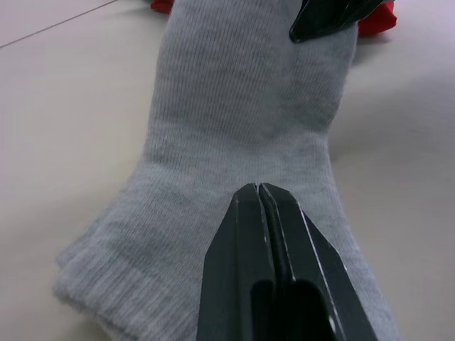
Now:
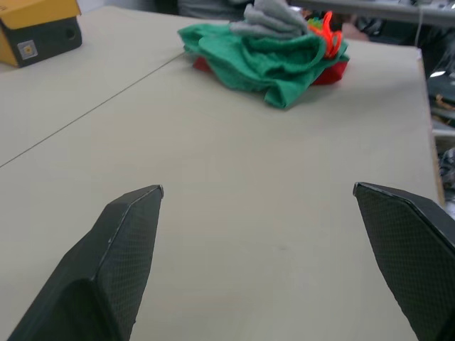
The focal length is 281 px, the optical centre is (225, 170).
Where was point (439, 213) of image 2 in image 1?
on the gripper
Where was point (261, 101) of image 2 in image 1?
hidden
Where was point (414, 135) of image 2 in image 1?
out of view
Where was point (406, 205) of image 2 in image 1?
on the gripper
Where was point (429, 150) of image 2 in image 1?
out of view
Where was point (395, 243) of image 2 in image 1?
on the gripper
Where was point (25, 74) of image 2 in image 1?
out of view
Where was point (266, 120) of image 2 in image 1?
hidden
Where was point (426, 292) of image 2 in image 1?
on the gripper
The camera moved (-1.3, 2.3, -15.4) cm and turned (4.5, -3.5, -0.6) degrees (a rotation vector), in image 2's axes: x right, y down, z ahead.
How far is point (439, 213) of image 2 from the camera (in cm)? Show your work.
Same point in image 1: it moves with the camera, so can't triangulate
Depth by eye ≈ 6.8 cm
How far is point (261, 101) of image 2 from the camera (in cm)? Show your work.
Same point in image 1: hidden, so can't triangulate
Depth by eye ≈ 37.2 cm
